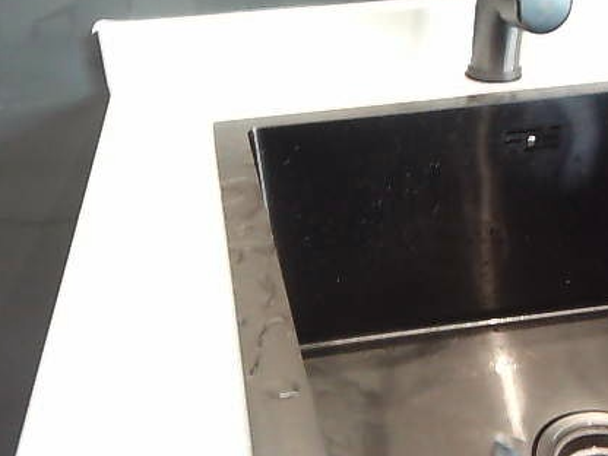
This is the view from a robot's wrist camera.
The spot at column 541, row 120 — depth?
I'd say 0.506 m.
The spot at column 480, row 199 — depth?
I'd say 0.528 m.
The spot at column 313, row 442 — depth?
I'd say 0.216 m.
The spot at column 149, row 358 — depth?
I'd say 0.266 m.
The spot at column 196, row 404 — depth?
I'd say 0.242 m.
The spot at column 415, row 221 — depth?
I'd say 0.527 m.
